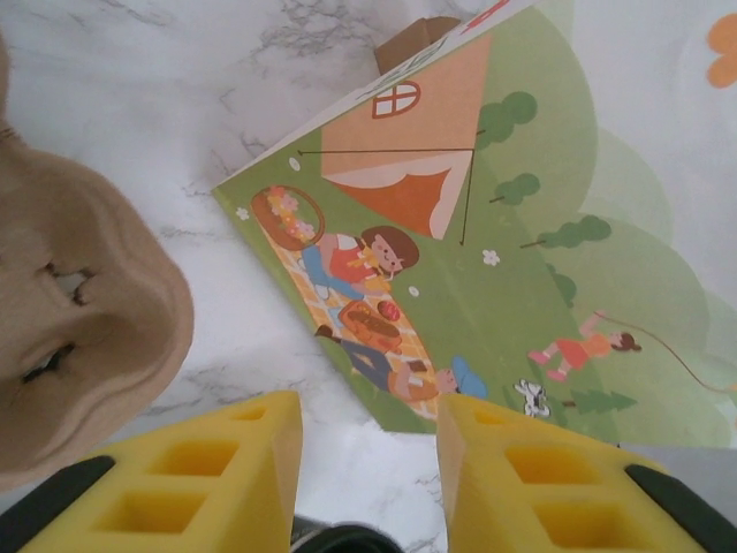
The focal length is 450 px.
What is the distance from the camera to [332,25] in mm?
364

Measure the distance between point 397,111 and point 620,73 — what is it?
0.075 metres

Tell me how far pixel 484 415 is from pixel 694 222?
0.430 ft

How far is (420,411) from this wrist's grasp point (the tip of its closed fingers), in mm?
220

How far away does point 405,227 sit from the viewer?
21.7cm

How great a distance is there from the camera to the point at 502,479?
6.2cm

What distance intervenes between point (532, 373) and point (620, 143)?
124mm

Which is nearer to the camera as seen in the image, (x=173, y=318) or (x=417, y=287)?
(x=173, y=318)

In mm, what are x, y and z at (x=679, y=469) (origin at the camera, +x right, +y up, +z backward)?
(426, -265, -607)

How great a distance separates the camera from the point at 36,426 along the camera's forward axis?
161mm

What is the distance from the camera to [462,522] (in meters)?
0.075

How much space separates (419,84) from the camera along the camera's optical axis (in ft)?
0.533

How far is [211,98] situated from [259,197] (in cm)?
8.5

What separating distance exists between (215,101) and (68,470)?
27.0cm

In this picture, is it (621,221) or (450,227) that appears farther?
(450,227)

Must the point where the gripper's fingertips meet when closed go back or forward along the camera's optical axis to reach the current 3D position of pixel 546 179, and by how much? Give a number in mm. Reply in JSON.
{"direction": "forward", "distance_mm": 80}

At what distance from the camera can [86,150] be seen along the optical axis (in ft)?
0.770

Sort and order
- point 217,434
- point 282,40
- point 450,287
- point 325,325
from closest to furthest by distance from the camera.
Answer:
point 217,434 < point 450,287 < point 325,325 < point 282,40

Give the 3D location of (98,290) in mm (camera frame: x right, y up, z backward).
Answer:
(-115, -7, -191)

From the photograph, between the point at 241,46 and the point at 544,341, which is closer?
the point at 544,341

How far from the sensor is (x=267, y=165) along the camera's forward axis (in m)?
0.235

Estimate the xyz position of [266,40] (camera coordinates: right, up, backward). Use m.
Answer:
(-0.072, 0.167, -0.319)

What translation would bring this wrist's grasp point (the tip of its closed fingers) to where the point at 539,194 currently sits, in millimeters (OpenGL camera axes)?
(68, 62, -84)

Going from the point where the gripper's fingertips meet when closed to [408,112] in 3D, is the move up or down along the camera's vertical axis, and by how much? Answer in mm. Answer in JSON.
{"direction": "up", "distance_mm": 91}

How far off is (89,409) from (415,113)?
0.163m

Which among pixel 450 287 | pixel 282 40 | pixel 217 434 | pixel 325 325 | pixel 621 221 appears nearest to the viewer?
pixel 217 434

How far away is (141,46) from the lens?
260 mm
